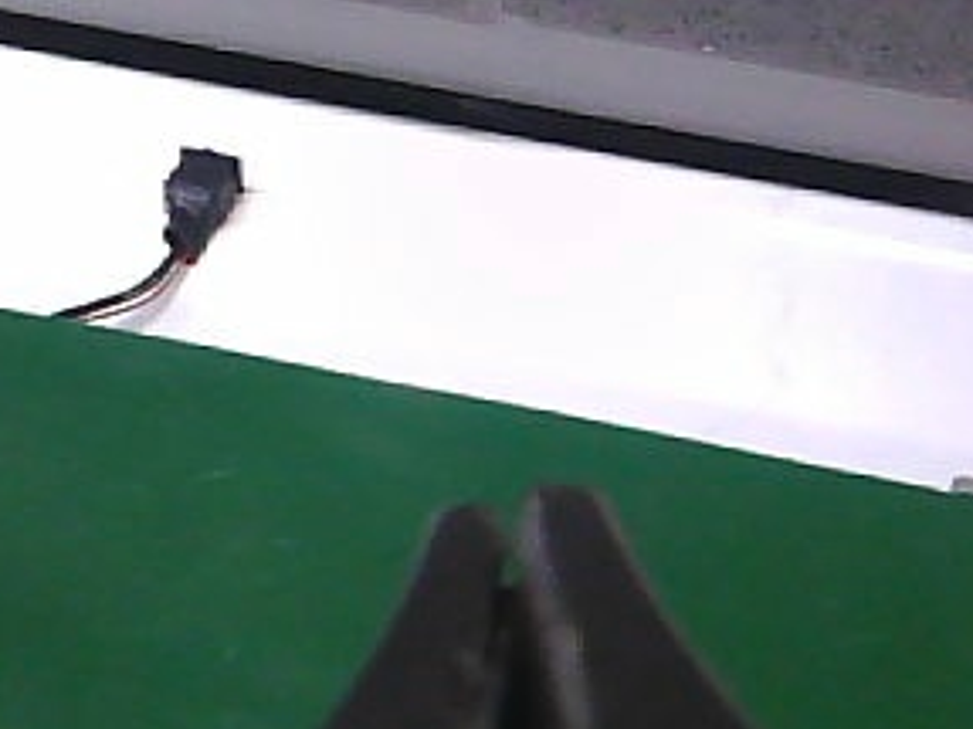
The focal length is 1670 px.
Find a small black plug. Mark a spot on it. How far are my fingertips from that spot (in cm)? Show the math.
Where the fingertips would meet: at (543, 633), depth ≈ 11.7 cm
Small black plug: at (208, 181), depth ≈ 53.5 cm
Forward = object depth - fingertip depth = 53.5 - 11.7 = 41.8 cm
Right of the fingertips ≈ -9.7 cm
Down from the fingertips ≈ -3.0 cm
Distance = sqrt(forward^2 + right^2 + down^2) = sqrt(41.8^2 + (-9.7)^2 + (-3.0)^2) = 43.0 cm
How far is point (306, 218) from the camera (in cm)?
54.2
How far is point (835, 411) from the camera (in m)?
0.491
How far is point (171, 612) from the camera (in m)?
0.352
